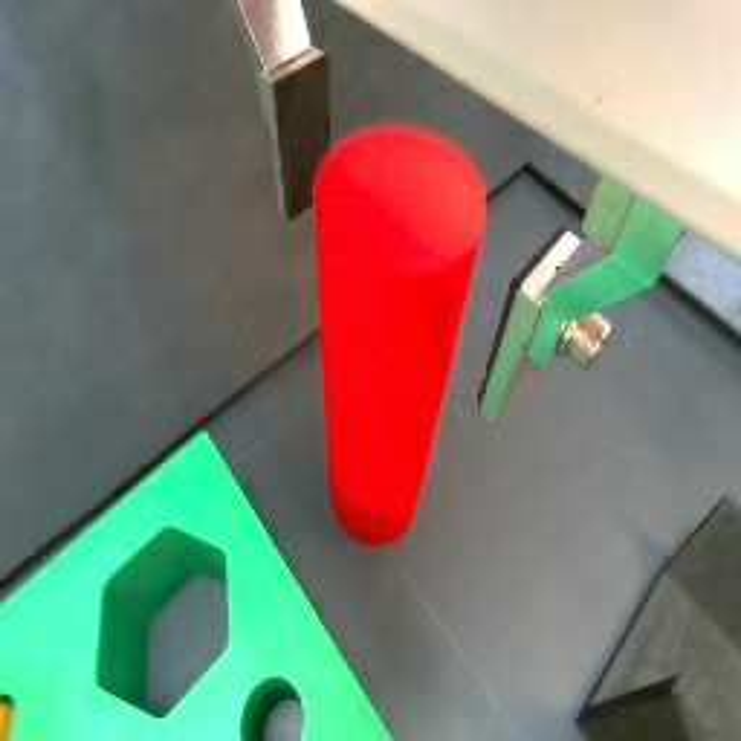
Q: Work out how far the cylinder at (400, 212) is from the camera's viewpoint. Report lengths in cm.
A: 12.5 cm
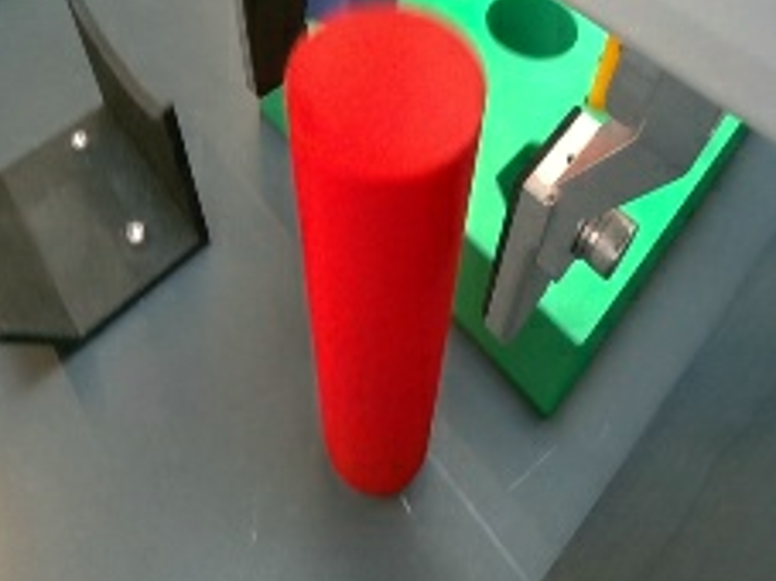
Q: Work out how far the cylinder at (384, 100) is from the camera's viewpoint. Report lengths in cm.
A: 12.7 cm
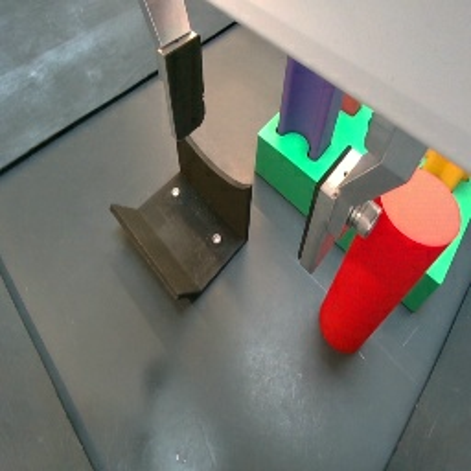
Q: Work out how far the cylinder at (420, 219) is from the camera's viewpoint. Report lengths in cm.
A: 17.6 cm
